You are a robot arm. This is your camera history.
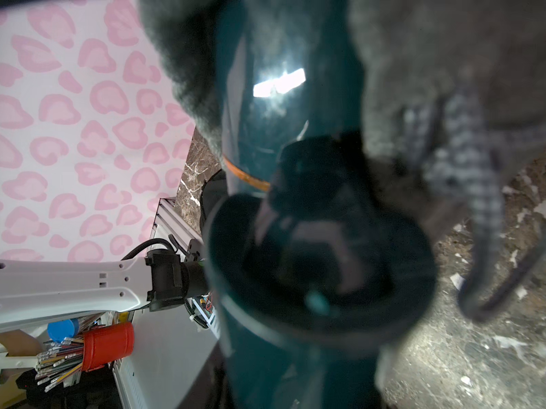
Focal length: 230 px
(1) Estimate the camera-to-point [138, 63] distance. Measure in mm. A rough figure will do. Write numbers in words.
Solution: Five hundred thirty-nine millimetres.
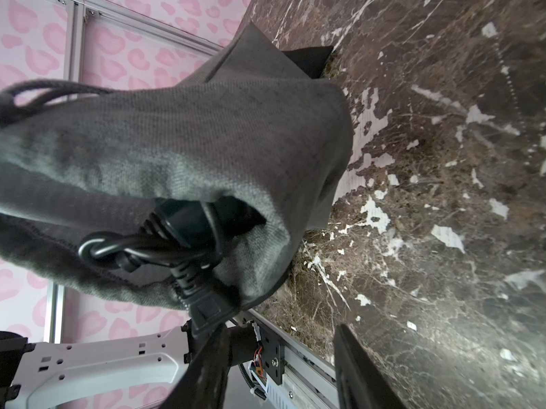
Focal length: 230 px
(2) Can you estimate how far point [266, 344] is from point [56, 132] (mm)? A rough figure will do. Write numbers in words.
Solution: Four hundred forty-three millimetres.
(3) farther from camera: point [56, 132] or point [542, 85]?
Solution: Point [542, 85].
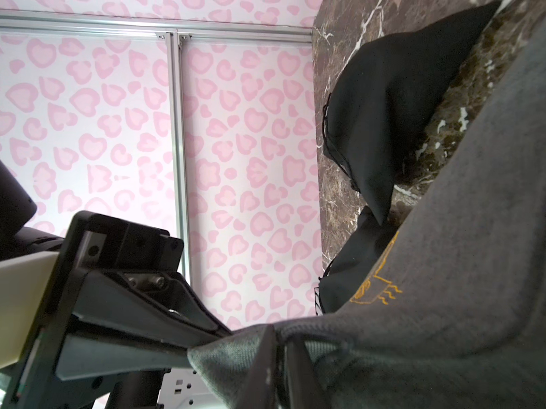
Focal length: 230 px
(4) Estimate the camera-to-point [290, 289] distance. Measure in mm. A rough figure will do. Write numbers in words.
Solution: Seven hundred twenty-three millimetres.
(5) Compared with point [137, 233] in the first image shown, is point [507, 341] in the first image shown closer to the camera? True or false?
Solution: True.
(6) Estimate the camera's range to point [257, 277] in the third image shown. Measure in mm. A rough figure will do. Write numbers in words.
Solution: Seven hundred twelve millimetres.
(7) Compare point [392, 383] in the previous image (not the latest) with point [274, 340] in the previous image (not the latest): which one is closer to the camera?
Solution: Point [392, 383] in the previous image (not the latest).
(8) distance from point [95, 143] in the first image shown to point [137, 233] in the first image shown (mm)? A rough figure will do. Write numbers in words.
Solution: Two hundred forty-seven millimetres.
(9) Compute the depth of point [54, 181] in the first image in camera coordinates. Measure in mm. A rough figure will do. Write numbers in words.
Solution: Five hundred thirteen millimetres.
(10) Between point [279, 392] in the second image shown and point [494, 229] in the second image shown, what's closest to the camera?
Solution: Point [494, 229] in the second image shown.
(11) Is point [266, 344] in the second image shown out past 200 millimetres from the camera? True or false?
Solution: True.
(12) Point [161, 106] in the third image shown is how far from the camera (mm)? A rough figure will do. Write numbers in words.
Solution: Six hundred seventy millimetres.
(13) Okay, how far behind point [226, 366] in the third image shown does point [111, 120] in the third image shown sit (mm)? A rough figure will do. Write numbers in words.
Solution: Five hundred fifty-seven millimetres.
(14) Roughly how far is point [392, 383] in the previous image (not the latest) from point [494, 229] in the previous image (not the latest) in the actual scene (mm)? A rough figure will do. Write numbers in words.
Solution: One hundred sixty-five millimetres.
